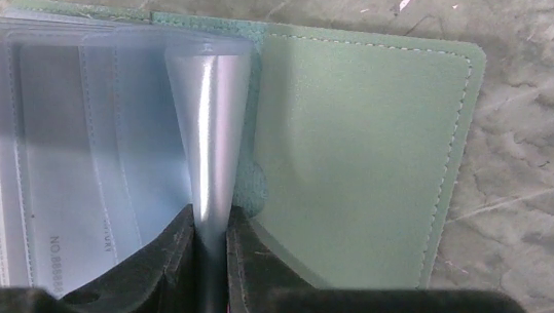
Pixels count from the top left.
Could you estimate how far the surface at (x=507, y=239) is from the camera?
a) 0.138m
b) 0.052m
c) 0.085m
a)
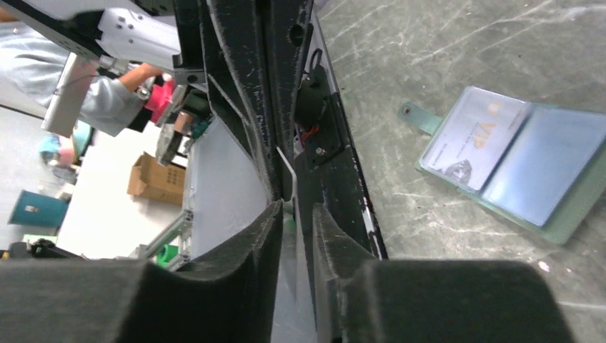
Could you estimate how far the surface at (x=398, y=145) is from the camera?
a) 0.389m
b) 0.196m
a)
